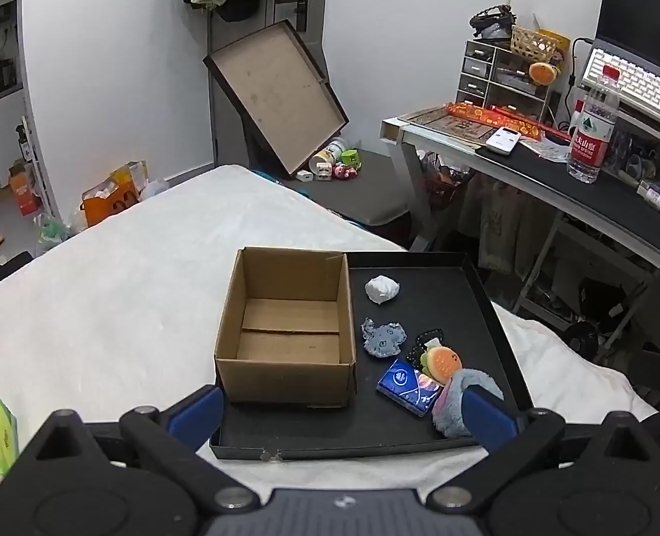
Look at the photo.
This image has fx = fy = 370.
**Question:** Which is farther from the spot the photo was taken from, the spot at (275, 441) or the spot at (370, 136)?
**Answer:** spot at (370, 136)

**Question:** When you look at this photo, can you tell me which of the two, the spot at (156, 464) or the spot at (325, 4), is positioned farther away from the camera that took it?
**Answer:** spot at (325, 4)

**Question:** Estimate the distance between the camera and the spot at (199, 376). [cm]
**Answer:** 47.4

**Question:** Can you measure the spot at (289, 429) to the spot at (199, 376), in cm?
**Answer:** 14.9

